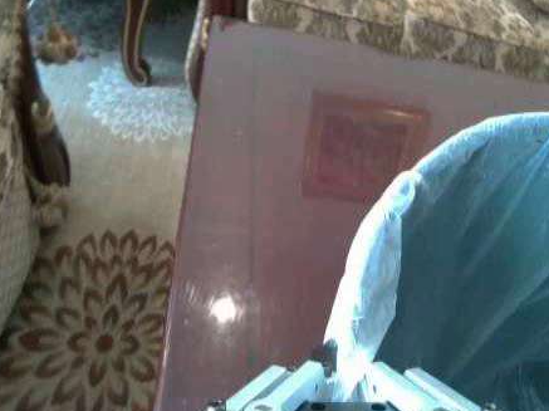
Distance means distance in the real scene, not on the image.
Quick check: how far is the spot at 125,381 from the spot at 347,5?
=> About 108.1 centimeters.
What's the depth to the spot at 125,381?
=> About 102.4 centimeters.
Estimate the camera's range to the spot at 4,117.
=> About 84.9 centimeters.
Report the depth value at the spot at 249,64.
=> About 90.0 centimeters.
How far is the spot at 347,5 from me, looking through this camera?
=> About 136.7 centimeters.
How far are the spot at 4,117 and the spot at 249,64 from each other?
=> About 48.0 centimeters.
What distance is the spot at 278,311 from the camera at?
=> About 55.0 centimeters.
Say the depth of the spot at 45,57.
=> About 110.2 centimeters.
